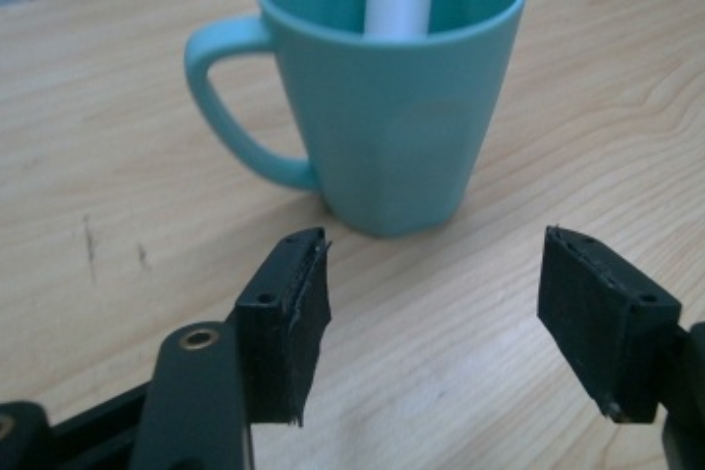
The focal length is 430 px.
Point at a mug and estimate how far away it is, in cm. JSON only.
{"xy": [390, 98], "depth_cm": 13.2}
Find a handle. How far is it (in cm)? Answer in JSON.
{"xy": [235, 36], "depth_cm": 13.6}
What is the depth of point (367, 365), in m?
0.16
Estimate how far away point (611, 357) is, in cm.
7.5
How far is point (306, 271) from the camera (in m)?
0.09
